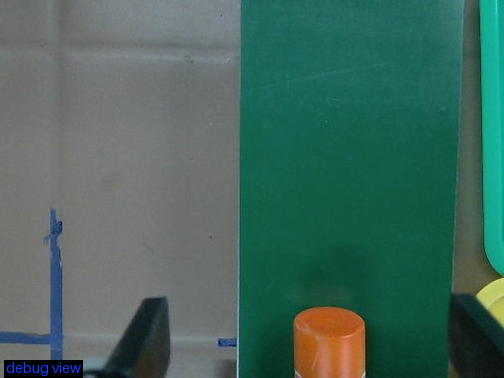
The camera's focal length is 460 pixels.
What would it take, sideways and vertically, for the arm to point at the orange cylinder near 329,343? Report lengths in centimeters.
right 2.1; down 7.4
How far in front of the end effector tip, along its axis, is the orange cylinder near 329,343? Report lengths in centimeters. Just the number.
10.8
